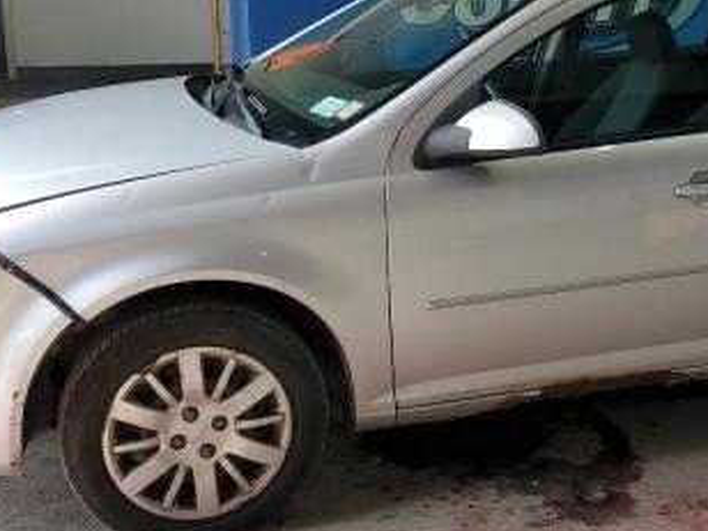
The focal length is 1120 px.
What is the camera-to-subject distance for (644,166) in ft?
9.61

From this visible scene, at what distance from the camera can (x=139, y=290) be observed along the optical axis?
2.71 meters

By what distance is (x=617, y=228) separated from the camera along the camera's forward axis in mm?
2940

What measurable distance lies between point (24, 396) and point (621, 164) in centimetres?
159

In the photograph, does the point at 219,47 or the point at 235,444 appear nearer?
the point at 235,444

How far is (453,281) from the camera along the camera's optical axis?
9.46 feet

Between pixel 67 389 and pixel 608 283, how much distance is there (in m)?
1.40

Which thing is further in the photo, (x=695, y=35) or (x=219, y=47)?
(x=219, y=47)

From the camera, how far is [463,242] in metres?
2.85

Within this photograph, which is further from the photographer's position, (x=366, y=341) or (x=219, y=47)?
(x=219, y=47)

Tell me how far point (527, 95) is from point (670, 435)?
4.06 feet

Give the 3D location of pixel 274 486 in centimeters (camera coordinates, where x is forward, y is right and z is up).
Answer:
(295, -20, -56)

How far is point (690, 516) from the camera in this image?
301 cm

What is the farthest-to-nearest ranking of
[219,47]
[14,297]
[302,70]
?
[219,47] > [302,70] > [14,297]

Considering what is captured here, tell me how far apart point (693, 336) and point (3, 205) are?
1.87 metres

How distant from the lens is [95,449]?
9.25 ft

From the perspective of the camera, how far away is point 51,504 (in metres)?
3.24

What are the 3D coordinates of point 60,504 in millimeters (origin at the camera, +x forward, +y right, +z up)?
(3234, -792, -649)

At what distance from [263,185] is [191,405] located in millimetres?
569

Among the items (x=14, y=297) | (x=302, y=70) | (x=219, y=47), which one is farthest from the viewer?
(x=219, y=47)

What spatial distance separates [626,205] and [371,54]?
945 millimetres

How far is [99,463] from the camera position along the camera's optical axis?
2.84 metres

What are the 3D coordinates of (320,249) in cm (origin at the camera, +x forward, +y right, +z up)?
(278, -8, 4)
